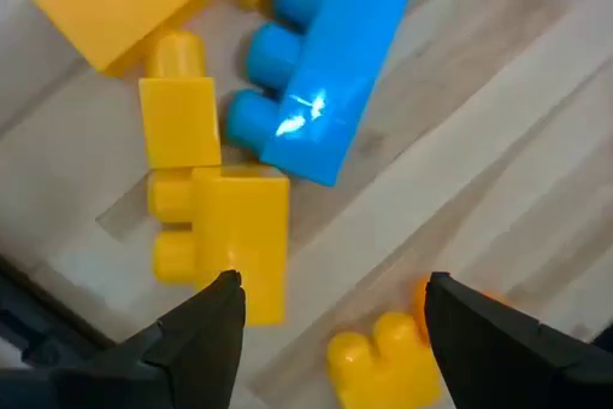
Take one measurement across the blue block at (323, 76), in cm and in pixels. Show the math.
Real size ≈ 5.8 cm
Edges: (251, 47), (369, 95)
Apparent size = √((369 − 251)² + (95 − 47)²) = 127 px
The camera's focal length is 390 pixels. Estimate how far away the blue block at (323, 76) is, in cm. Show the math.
Distance from the camera = focal length × real size ÷ apparent size = 390 × 5.8 ÷ 127 = 17.8 cm
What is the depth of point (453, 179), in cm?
24.2
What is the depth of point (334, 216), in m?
0.229
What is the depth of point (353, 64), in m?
0.176
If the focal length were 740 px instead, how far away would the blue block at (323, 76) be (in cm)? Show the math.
Distance from the camera = focal length × real size ÷ apparent size = 740 × 5.8 ÷ 127 = 33.8 cm
